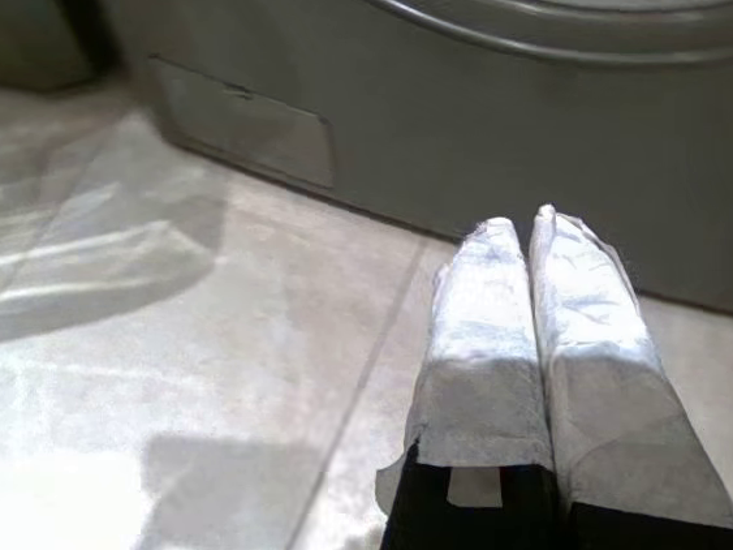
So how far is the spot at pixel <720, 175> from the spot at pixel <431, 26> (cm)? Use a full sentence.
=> Measured point to point, the spot at pixel <720, 175> and the spot at pixel <431, 26> are 23.0 cm apart.
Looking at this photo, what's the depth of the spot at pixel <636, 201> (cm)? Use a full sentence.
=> Looking through the camera, the spot at pixel <636, 201> is about 64.3 cm away.
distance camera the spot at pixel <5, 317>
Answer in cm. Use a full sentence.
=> The spot at pixel <5, 317> is at a depth of 79.0 cm.
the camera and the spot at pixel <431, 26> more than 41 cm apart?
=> yes
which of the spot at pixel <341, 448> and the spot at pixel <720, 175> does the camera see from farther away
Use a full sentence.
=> For the spot at pixel <341, 448> versus the spot at pixel <720, 175>, the deeper object is the spot at pixel <341, 448>.
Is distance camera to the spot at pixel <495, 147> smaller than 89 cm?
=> yes
